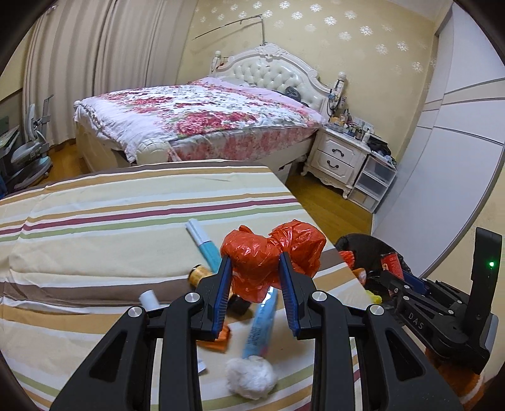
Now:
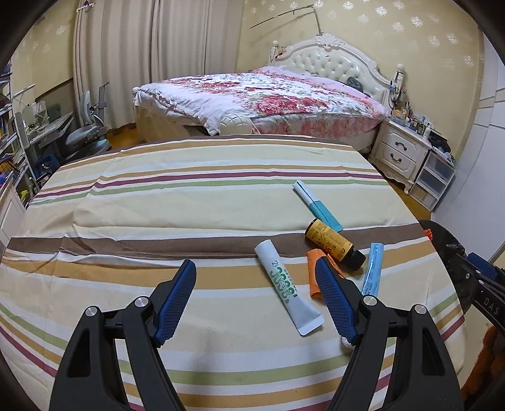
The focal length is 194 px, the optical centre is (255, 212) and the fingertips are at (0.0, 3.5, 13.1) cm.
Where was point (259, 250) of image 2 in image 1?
[142, 300]
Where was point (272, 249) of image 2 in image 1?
[154, 299]
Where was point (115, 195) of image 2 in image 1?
[39, 239]
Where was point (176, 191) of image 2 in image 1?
[84, 236]
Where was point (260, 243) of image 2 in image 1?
[144, 293]
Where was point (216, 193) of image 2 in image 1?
[116, 237]
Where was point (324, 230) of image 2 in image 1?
[201, 277]
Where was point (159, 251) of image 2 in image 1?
[70, 299]
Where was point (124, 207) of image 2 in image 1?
[45, 253]
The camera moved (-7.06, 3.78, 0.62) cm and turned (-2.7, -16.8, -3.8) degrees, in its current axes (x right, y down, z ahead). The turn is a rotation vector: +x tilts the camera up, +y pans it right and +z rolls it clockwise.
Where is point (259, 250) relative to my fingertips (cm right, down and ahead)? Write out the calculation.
Match in image 1: (142, 300)
Lens distortion: too large to triangulate
Estimated depth ≈ 17.9 cm
Right of the camera = (x - centre x) · depth / focal length = (259 - 255) · 17.9 / 194 = 0.4 cm
Down from the camera = (y - centre y) · depth / focal length = (250 - 212) · 17.9 / 194 = 3.5 cm
Offset = (right, down, depth) - fingertips = (0.4, 3.5, 17.9) - (0.0, 3.5, 13.1) = (0.4, 0.0, 4.8) cm
Is that point where the fingertips would close? no
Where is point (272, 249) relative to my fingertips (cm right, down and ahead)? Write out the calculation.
Match in image 1: (154, 299)
Lens distortion: too large to triangulate
Estimated depth ≈ 17.6 cm
Right of the camera = (x - centre x) · depth / focal length = (272 - 255) · 17.6 / 194 = 1.5 cm
Down from the camera = (y - centre y) · depth / focal length = (249 - 212) · 17.6 / 194 = 3.4 cm
Offset = (right, down, depth) - fingertips = (1.5, 3.4, 17.6) - (0.0, 3.5, 13.1) = (1.5, -0.1, 4.5) cm
Is that point where the fingertips would close? no
